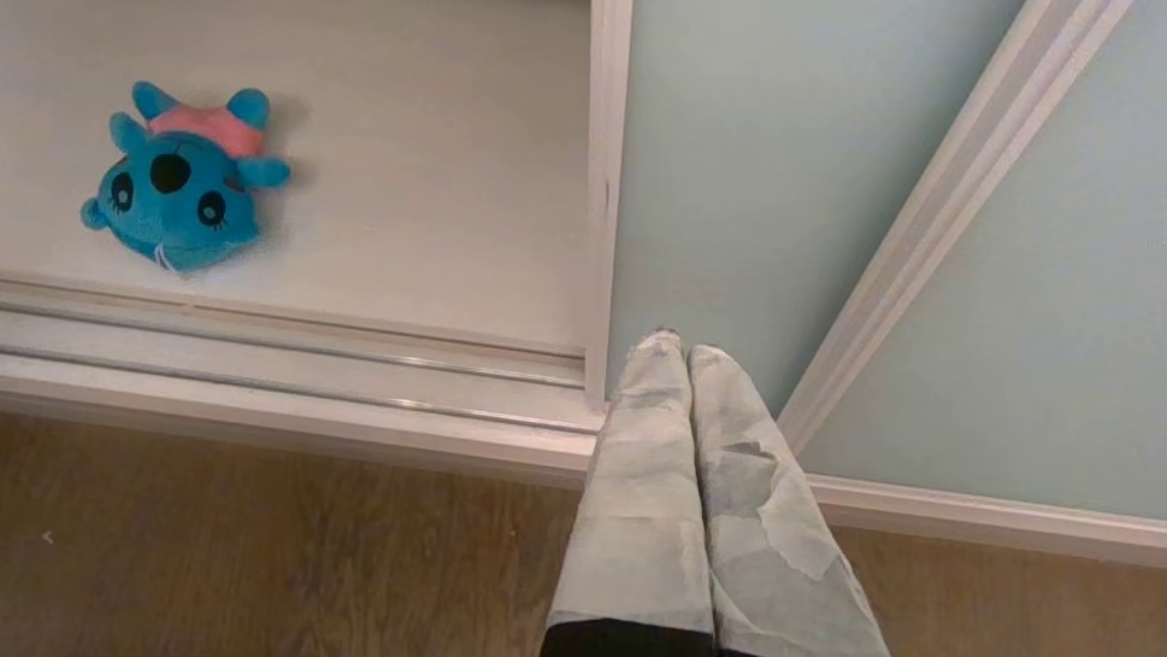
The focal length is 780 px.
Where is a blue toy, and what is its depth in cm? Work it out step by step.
Location: (175, 207)
Endpoints: (110, 127), (253, 201)
Apparent size = sqrt((253 - 110)^2 + (201 - 127)^2) = 161 px
Actual size ≈ 13.9 cm
Depth = focal length * actual size / apparent size = 780 * 13.9 / 161 = 67.3 cm
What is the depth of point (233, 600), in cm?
65.1
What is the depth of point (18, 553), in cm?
65.6
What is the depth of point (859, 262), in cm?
43.1
